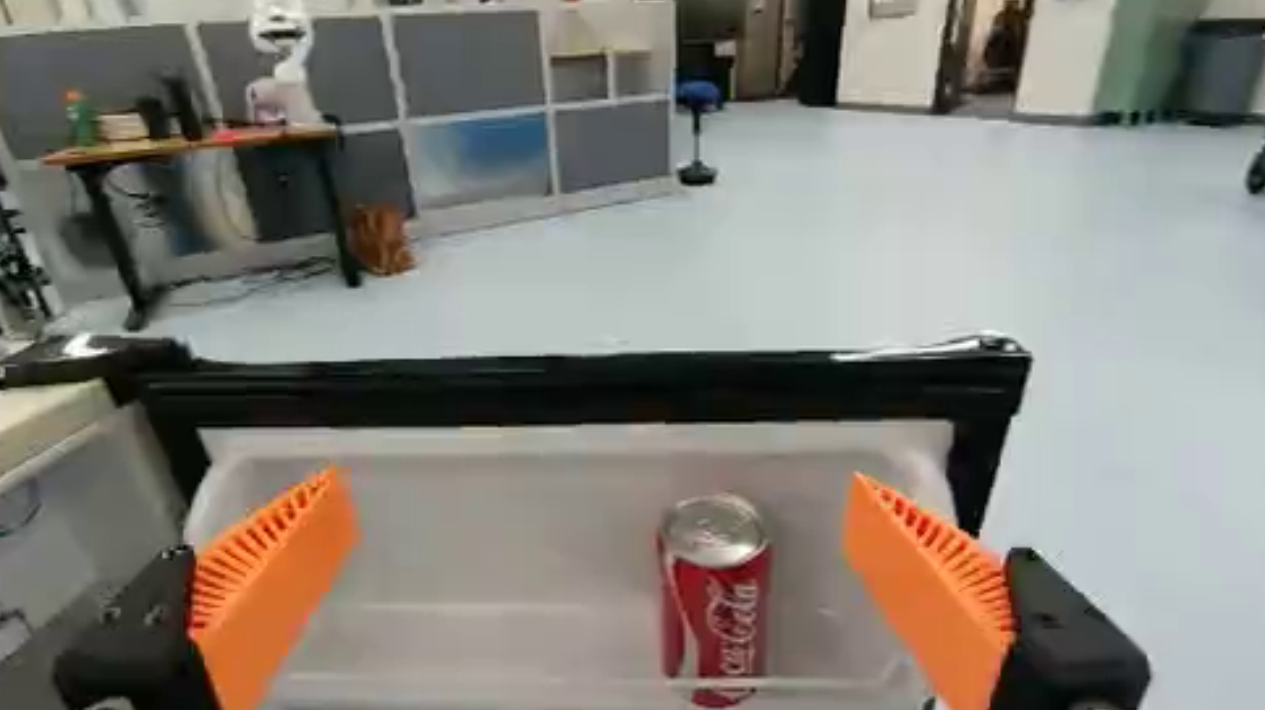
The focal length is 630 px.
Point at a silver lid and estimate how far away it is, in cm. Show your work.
Position in the image: (713, 530)
Endpoints: (662, 539), (761, 523)
Apparent size = √((761 − 662)² + (539 − 523)²) = 100 px
Physical size ≈ 5.0 cm
Distance from the camera = focal length × physical size ÷ apparent size = 630 × 5.0 ÷ 100 = 31.5 cm
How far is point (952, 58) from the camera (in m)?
6.876
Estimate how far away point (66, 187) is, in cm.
263.1
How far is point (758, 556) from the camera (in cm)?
30.6
